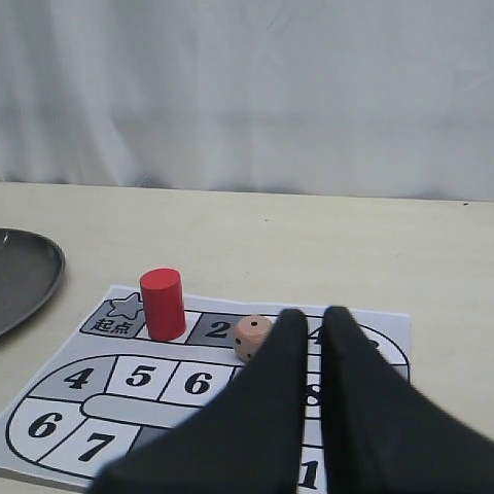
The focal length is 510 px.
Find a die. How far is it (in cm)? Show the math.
Position in the image: (252, 328)
Endpoints: (236, 353), (261, 316)
Apparent span = √((261 − 236)² + (353 − 316)²) = 45 px
Physical span ≈ 3.7 cm
Distance = focal length × physical span / apparent span = 510 × 3.7 / 45 = 41.9 cm
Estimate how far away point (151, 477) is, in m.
0.053
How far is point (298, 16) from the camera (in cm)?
64.0
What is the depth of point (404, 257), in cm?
57.6
